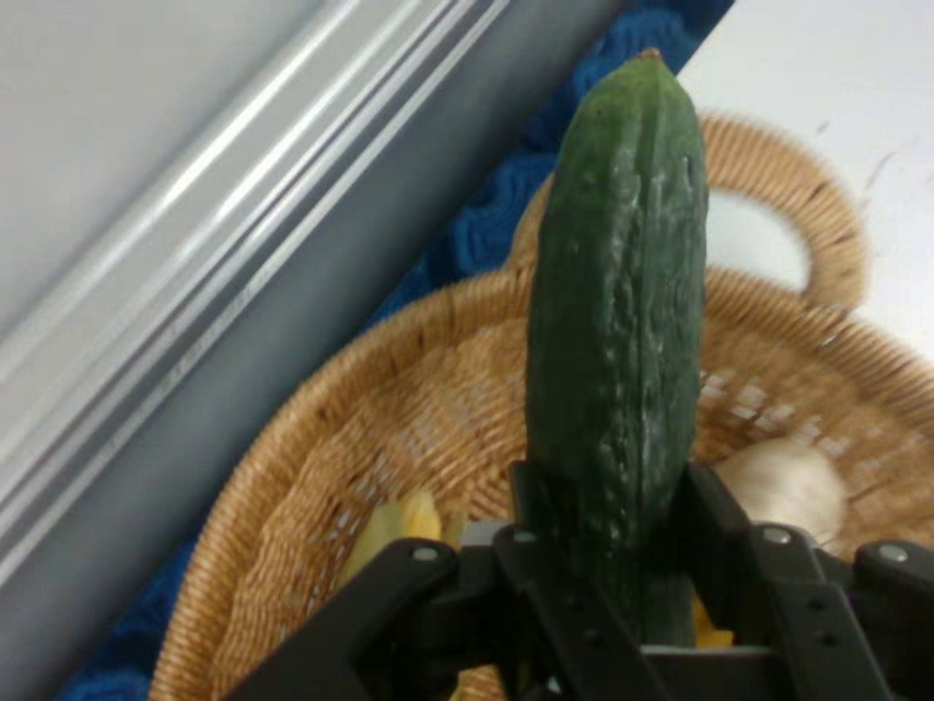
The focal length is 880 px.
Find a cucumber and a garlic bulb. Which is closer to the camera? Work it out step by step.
Cucumber: at (618, 285), depth: about 14.9 cm
Garlic bulb: at (782, 481), depth: about 29.1 cm
Depths: 14.9 < 29.1
Answer: cucumber
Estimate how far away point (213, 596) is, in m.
0.28
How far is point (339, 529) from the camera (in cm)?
31.8
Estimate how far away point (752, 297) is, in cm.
30.3
